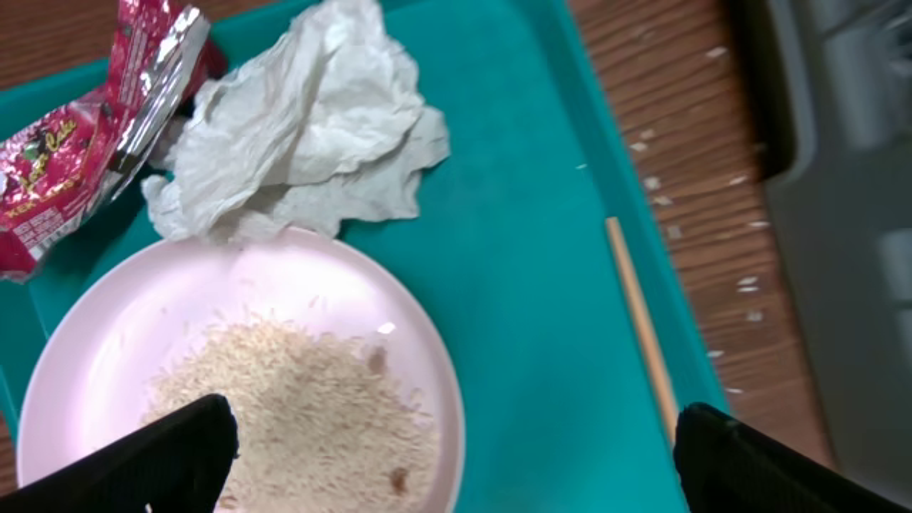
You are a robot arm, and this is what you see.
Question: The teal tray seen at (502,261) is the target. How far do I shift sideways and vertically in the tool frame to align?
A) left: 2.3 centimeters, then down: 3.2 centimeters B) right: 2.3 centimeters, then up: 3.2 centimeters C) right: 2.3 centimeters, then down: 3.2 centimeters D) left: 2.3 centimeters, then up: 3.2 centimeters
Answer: C

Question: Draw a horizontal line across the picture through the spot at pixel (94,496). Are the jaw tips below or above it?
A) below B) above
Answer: B

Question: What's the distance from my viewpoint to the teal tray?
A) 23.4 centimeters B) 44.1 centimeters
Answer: A

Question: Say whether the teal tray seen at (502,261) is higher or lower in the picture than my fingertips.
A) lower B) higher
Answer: B

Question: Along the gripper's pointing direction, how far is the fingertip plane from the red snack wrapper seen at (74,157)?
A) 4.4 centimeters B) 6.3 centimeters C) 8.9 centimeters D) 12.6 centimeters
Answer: D

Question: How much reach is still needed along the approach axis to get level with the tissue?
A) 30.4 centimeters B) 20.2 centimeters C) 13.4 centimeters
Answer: C

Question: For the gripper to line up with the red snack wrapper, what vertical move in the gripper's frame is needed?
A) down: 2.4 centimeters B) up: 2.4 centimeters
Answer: B

